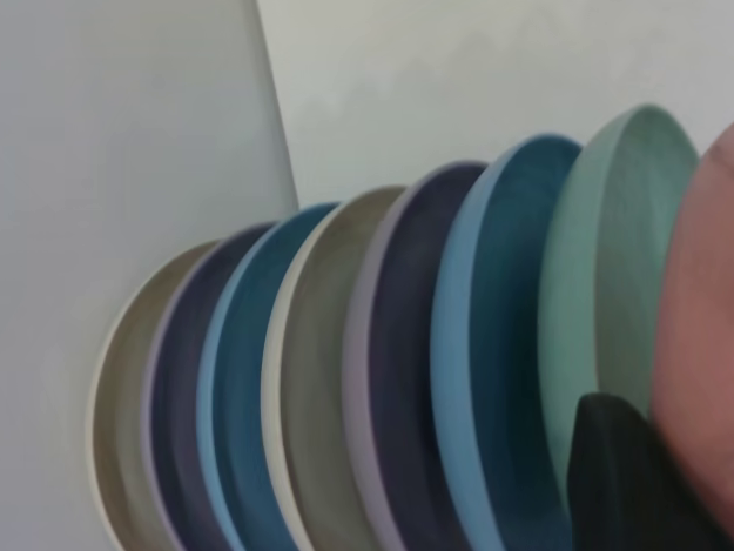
Can you tell me which is farther away, the surface at (26, 300) or the surface at (351, 14)?
the surface at (351, 14)
Can you tell me which is farther away, the surface at (130, 173) or the surface at (7, 176)?
the surface at (130, 173)
Can you tell me which is farther away, the surface at (644, 48) or the surface at (339, 18)?
the surface at (339, 18)
How far off is the surface at (675, 69) from whoever took this picture?
14.3 in
How much distance lies between the surface at (351, 14) and the surface at (7, 176), point to point?
9.2 in
